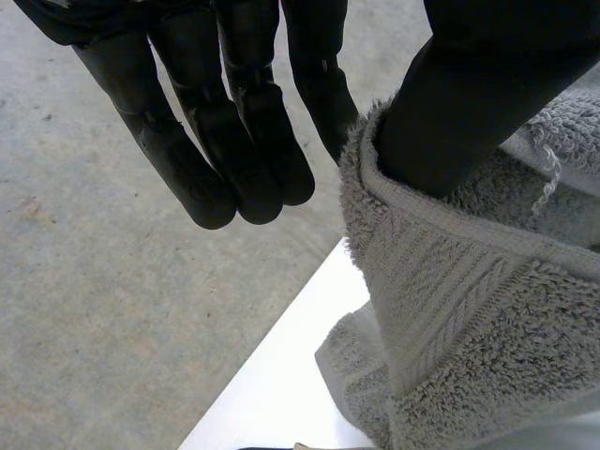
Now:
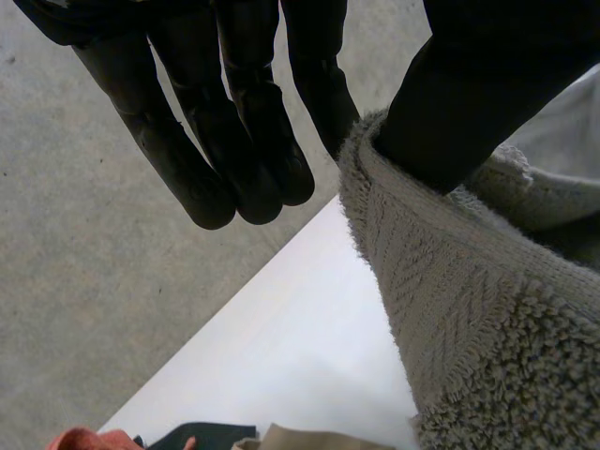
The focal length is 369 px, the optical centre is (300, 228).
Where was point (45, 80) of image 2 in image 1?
[77, 129]
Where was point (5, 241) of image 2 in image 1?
[60, 283]
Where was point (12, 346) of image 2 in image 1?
[78, 383]
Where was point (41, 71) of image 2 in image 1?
[73, 122]
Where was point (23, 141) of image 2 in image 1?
[65, 188]
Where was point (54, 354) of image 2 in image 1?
[117, 388]
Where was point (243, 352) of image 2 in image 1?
[292, 369]
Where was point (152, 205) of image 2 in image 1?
[189, 231]
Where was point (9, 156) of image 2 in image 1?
[55, 204]
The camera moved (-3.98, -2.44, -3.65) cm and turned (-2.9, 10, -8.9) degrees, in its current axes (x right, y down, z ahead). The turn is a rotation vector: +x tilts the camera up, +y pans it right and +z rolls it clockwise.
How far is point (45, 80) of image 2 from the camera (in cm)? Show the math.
Match in image 1: (77, 129)
Lens distortion: small
With the camera's turn undone = (77, 129) rotated by (2.9, -10, 8.9) degrees = (-4, 50)
Shift in x = -4 - 45 = -49 px
Pixels from centre = -4 - 300 = -304 px
Depth = (focal length · move right - pixels from centre · move ahead) / shift = (369 · (-3.98) - (-304) · (-3.65)) / (-49) = (-1468.62 - 1109.6) / (-49) = -2578.22 / (-49) = 52.6 cm
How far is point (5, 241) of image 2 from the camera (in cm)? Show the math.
Match in image 1: (60, 283)
Lens distortion: small
With the camera's turn undone = (60, 283) rotated by (2.9, -10, 8.9) degrees = (-48, 222)
Shift in x = -48 - 5 = -53 px
Pixels from centre = -48 - 300 = -348 px
Depth = (focal length · move right - pixels from centre · move ahead) / shift = (369 · (-3.98) - (-348) · (-3.65)) / (-53) = (-1468.62 - 1270.2) / (-53) = -2738.82 / (-53) = 51.7 cm
